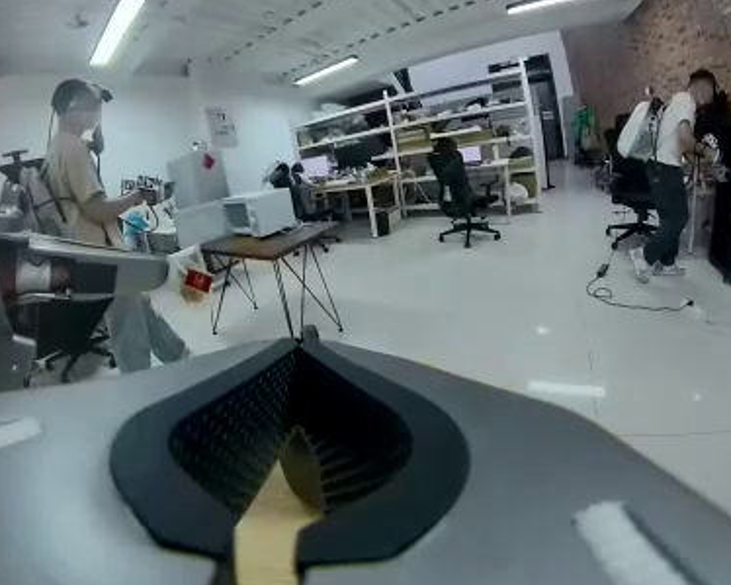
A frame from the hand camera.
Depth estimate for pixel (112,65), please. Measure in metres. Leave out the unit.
2.038
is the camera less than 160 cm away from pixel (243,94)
No
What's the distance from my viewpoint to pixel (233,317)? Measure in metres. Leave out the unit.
2.336
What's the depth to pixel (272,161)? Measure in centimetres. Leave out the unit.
427.9
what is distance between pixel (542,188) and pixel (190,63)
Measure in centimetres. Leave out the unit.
612.2
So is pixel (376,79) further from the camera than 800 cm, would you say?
No
